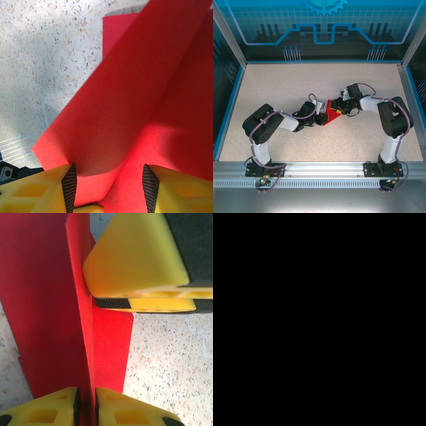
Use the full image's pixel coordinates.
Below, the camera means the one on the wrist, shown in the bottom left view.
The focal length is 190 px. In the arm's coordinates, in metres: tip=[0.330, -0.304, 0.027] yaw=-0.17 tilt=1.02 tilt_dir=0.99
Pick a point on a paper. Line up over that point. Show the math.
Paper: pixel (51, 308)
Spot straight below the gripper: (78, 397)
Offset right in the image ≈ -0.018 m
Offset up in the image ≈ 0.051 m
Image right, in the arm's axes = (cos(yaw), sin(yaw)) = (cos(-0.17), sin(-0.17)) = (0.986, -0.169)
Image up, in the arm's axes = (-sin(yaw), cos(yaw)) = (0.169, 0.986)
Move = offset right × image right + offset up × image up = -0.018 × (0.986, -0.169) + 0.051 × (0.169, 0.986) = (-0.009, 0.053) m
Target = tip + move = (0.330, -0.304) + (-0.009, 0.053) = (0.321, -0.251) m
Length of the move = √((-0.009)² + 0.053²) = 0.054 m
Lined up to begin with (within 0.02 m)? 0.054 ≥ 0.02, so no
